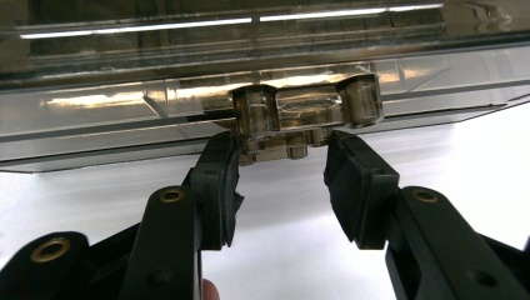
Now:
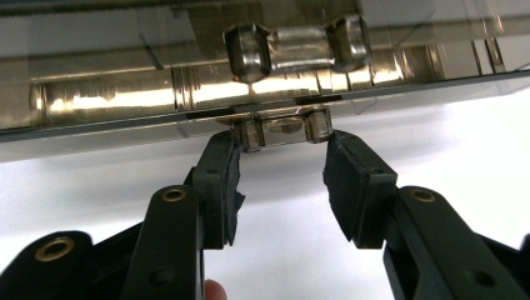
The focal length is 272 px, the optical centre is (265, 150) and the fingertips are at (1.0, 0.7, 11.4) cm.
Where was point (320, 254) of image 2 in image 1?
[320, 257]
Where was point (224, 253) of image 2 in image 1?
[223, 256]
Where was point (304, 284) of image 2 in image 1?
[303, 287]
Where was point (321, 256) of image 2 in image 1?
[321, 260]
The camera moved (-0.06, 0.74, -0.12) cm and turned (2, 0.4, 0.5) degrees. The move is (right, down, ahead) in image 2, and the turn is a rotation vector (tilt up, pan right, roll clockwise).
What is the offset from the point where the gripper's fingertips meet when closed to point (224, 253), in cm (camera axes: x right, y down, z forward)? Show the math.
Match in image 1: (223, 256)
Lens distortion: small
With the camera's turn undone = (223, 256) rotated by (-2, -0.4, -0.5) degrees = (221, 268)
Shift in y = 268 - 253 = 15 px
Pixels from centre = 268 - 150 = 118 px
Depth = (focal length × move down - pixels from centre × move ahead) / shift = (272 × 0.74 - 118 × (-0.12)) / 15 = (201.28 - (-14.16)) / 15 = 215.44 / 15 = 14.4 cm
Right of the camera = (x - centre x) × depth / focal length = (224 - 265) × 14.4 / 272 = -2.2 cm
Down from the camera = (y - centre y) × depth / focal length = (253 - 150) × 14.4 / 272 = 5.5 cm
Offset = (right, down, depth) - fingertips = (-2.2, 5.5, 14.4) - (1.0, 0.7, 11.4) = (-3.2, 4.8, 3.0) cm
Between the fingers? no
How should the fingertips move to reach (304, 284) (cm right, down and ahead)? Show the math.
Match in image 1: (303, 287)
Lens distortion: small
With the camera's turn undone = (303, 287) rotated by (-2, -0.4, -0.5) degrees = (303, 299)
Shift in y = 299 - 284 = 15 px
Pixels from centre = 299 - 150 = 149 px
Depth = (focal length × move down - pixels from centre × move ahead) / shift = (272 × 0.74 - 149 × (-0.12)) / 15 = (201.28 - (-17.88)) / 15 = 219.16 / 15 = 14.6 cm
Right of the camera = (x - centre x) × depth / focal length = (304 - 265) × 14.6 / 272 = 2.1 cm
Down from the camera = (y - centre y) × depth / focal length = (284 - 150) × 14.6 / 272 = 7.2 cm
Offset = (right, down, depth) - fingertips = (2.1, 7.2, 14.6) - (1.0, 0.7, 11.4) = (1.1, 6.5, 3.2) cm
Between the fingers? no
